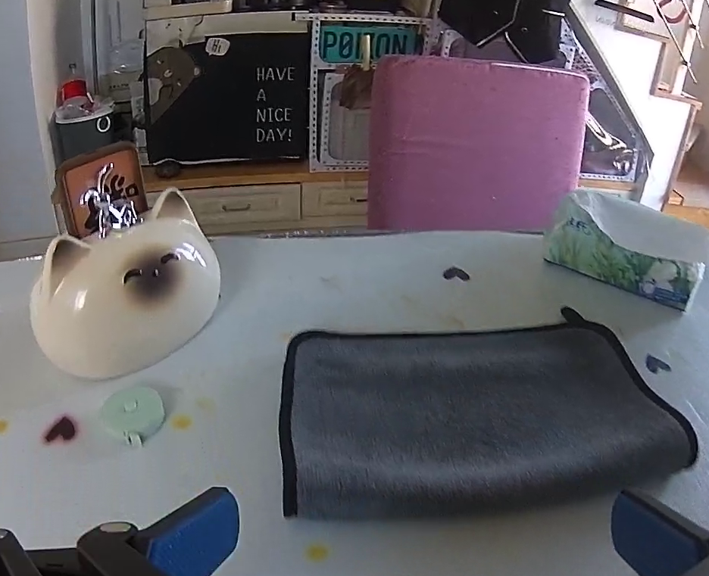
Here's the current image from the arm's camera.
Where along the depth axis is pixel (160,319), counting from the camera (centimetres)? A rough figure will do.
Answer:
around 44 centimeters
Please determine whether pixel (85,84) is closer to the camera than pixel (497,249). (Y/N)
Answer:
N
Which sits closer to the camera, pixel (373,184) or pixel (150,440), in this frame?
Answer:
pixel (150,440)
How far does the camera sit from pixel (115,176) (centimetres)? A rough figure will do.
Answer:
around 45 centimeters
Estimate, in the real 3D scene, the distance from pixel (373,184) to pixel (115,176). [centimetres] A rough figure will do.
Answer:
around 147 centimeters
